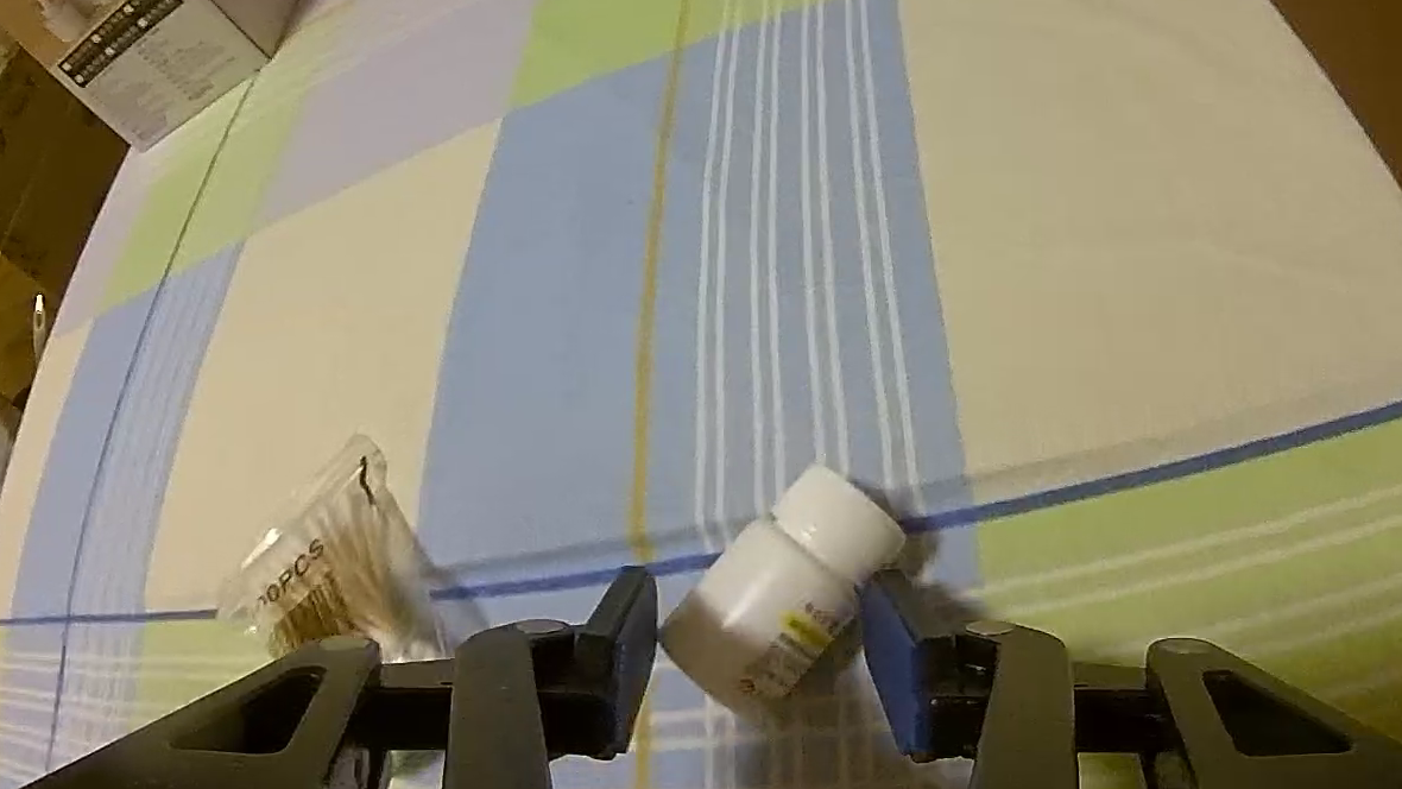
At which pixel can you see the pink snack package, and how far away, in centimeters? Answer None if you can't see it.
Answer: None
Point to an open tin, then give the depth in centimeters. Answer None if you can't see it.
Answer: None
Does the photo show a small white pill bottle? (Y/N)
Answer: Y
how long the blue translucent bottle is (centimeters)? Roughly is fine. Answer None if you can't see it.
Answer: None
